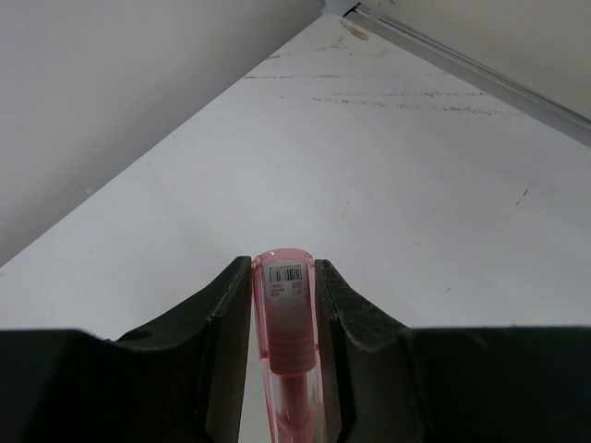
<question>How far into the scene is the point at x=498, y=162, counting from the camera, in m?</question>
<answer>0.285 m.</answer>
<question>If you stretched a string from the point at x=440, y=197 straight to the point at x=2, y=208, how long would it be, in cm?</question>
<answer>42.0 cm.</answer>
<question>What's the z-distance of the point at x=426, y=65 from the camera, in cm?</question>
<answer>34.6 cm.</answer>
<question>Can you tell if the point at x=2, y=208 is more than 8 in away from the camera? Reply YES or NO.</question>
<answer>YES.</answer>
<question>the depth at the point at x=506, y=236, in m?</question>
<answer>0.259 m.</answer>
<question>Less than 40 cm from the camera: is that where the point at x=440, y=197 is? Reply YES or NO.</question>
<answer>YES.</answer>
